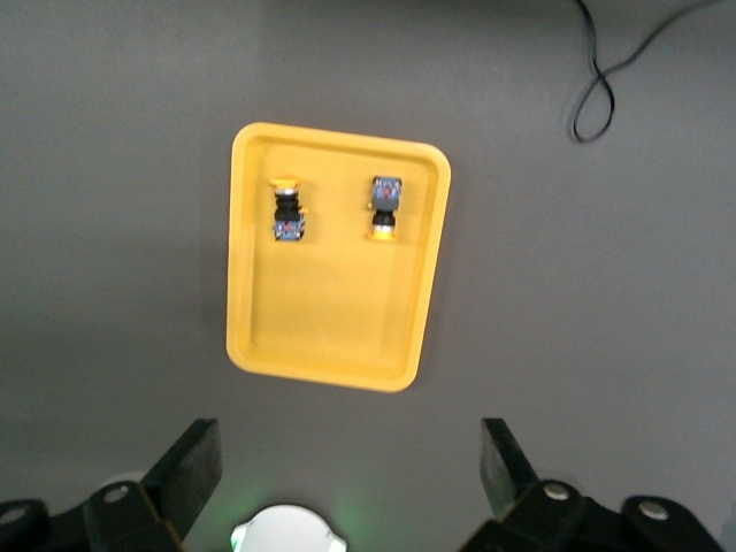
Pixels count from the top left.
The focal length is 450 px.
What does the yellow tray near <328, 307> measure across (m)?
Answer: 0.265
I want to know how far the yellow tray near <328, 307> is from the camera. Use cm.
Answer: 62.1
